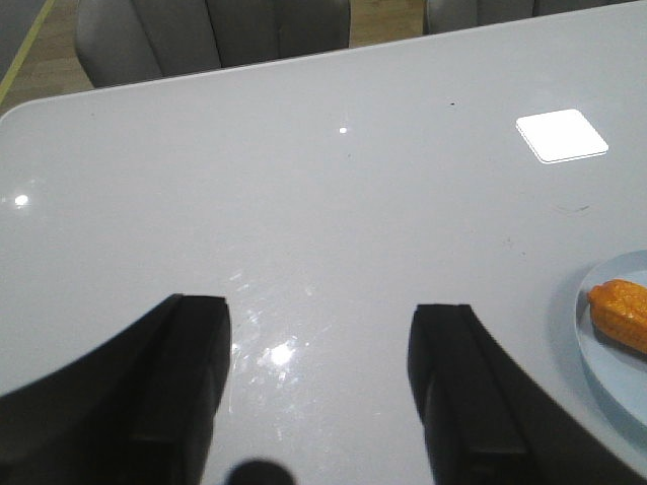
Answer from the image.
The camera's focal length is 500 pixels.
depth of the spot at pixel [391, 271]
[mm] No need to be exact. 488
How far away from the viewer does the spot at pixel [7, 235] sit (mm)? No need to be exact. 569
Tell me the depth offset from the spot at pixel [460, 192] to the spot at pixel [614, 96]. [mm] No need to be exact. 88
How far away from the viewer does the spot at pixel [258, 44] sit (mm)? No need to be exact. 1009
